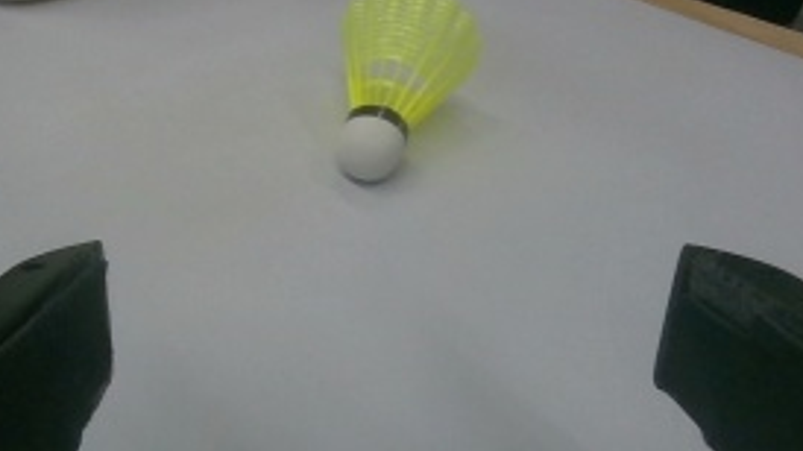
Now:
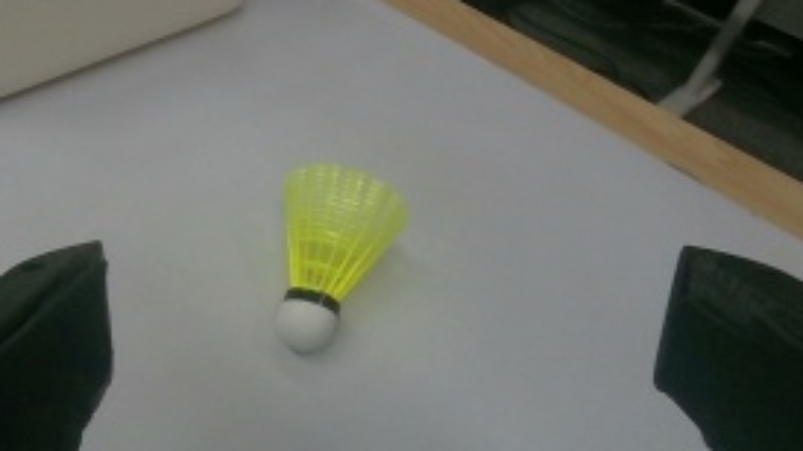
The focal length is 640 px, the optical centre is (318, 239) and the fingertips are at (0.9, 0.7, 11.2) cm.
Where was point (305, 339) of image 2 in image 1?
[368, 159]
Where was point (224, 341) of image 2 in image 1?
[278, 175]
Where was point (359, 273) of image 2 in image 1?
[428, 98]
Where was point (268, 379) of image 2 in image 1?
[324, 208]
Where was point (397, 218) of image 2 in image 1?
[469, 39]
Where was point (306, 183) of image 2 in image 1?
[366, 4]
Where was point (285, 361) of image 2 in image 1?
[344, 190]
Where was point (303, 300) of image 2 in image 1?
[368, 116]
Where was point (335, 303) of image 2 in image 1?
[403, 124]
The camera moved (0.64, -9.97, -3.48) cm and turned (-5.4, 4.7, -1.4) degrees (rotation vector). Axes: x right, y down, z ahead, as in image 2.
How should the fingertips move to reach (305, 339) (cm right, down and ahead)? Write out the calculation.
Match in image 1: (368, 159)
Lens distortion: small
Corrected for the turn = (368, 159) rotated by (5.4, -4.7, 1.4) degrees = (318, 98)
Parallax in y = 98 − 339 = -241 px
Pixels from centre = 98 − 239 = -141 px
Depth = (focal length × move down − pixels from centre × move ahead) / parallax = (640 × (-9.97) − (-141) × (-3.48)) / (-241) = (-6380.8 − 490.68) / (-241) = -6871.48 / (-241) = 28.5 cm
Right of the camera = (x − centre x) × depth / focal length = (305 − 318) × 28.5 / 640 = -0.6 cm
Down from the camera = (y − centre y) × depth / focal length = (339 − 239) × 28.5 / 640 = 4.5 cm
From the fingertips = (right, down, depth) − fingertips = (-0.6, 4.5, 28.5) − (0.9, 0.7, 11.2) = (-1.5, 3.8, 17.3) cm
Would the fingertips close on that exact spot? no
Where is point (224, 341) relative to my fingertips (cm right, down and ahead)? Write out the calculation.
Match in image 1: (278, 175)
Lens distortion: small
Corrected for the turn = (278, 175) rotated by (5.4, -4.7, 1.4) degrees = (226, 111)
Parallax in y = 111 − 341 = -230 px
Pixels from centre = 111 − 239 = -128 px
Depth = (focal length × move down − pixels from centre × move ahead) / parallax = (640 × (-9.97) − (-128) × (-3.48)) / (-230) = (-6380.8 − 445.44) / (-230) = -6826.24 / (-230) = 29.7 cm
Right of the camera = (x − centre x) × depth / focal length = (224 − 318) × 29.7 / 640 = -4.4 cm
Down from the camera = (y − centre y) × depth / focal length = (341 − 239) × 29.7 / 640 = 4.7 cm
From the fingertips = (right, down, depth) − fingertips = (-4.4, 4.7, 29.7) − (0.9, 0.7, 11.2) = (-5.3, 4.0, 18.5) cm
Would the fingertips close on that exact spot? no
